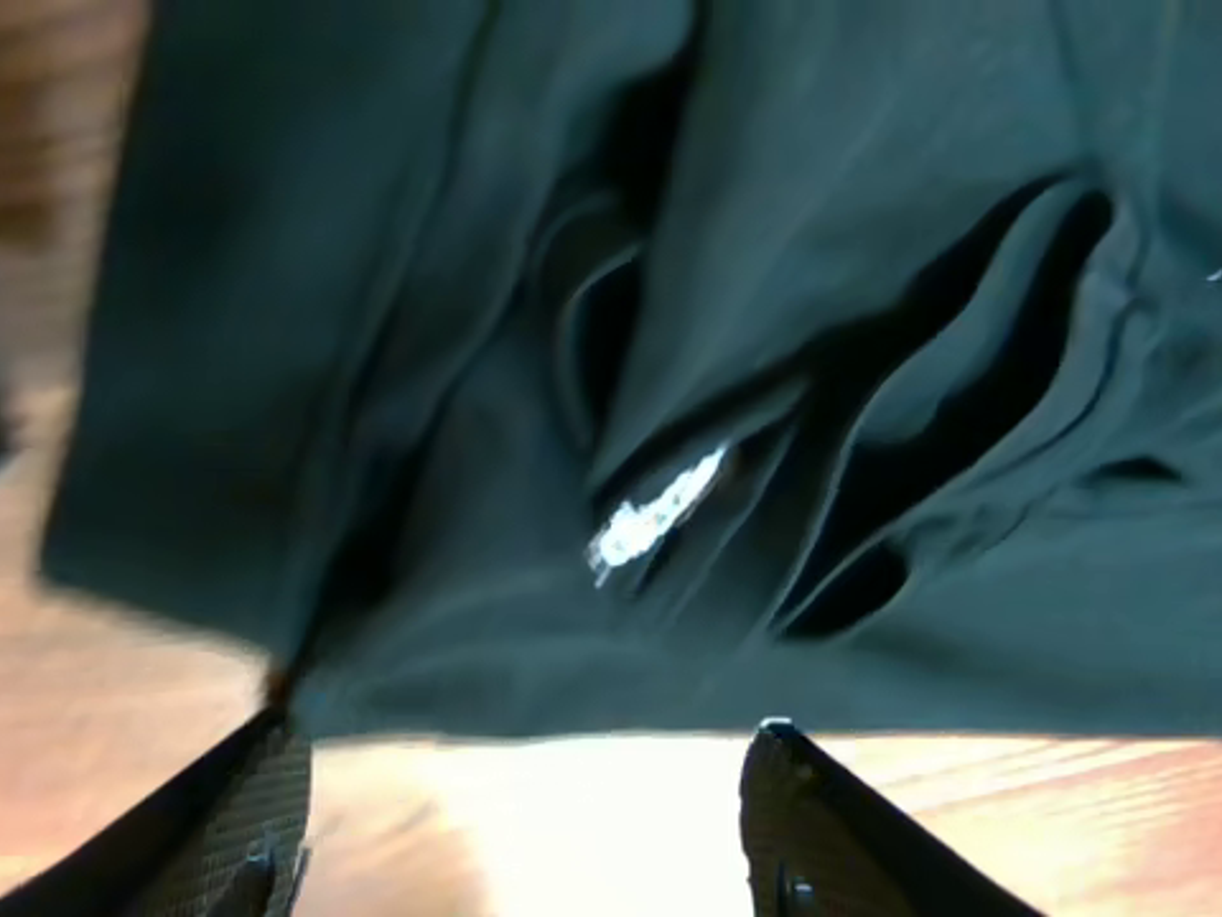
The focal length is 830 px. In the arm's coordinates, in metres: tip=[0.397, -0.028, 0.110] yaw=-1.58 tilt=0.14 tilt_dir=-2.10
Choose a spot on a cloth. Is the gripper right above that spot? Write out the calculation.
Cloth: pixel (894, 250)
Spot straight below the gripper: (472, 366)
Error right in the image: about 0.100 m
Error up in the image: about 0.024 m
Image right, in the arm's axes = (cos(yaw), sin(yaw)) = (cos(-1.58), sin(-1.58)) = (-0.009, -1.000)
Image up, in the arm's axes = (-sin(yaw), cos(yaw)) = (1.000, -0.009)
Move = error right * image right + error up * image up = 0.100 * (-0.009, -1.000) + 0.024 * (1.000, -0.009) = (0.023, -0.100) m
Target = tip + move = (0.397, -0.028) + (0.023, -0.100) = (0.420, -0.128) m
Distance to move = sqrt(0.023^2 + (-0.100)^2) = 0.103 m
Lined up (within 0.02 m)? 0.103 >= 0.02, so no
